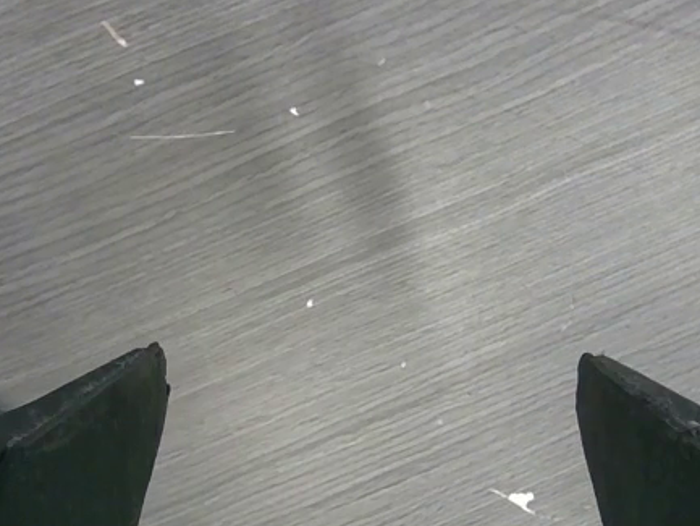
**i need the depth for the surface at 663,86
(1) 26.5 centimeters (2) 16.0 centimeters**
(1)

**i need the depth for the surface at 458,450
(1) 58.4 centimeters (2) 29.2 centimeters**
(2)

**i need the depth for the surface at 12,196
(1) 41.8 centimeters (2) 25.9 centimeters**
(2)

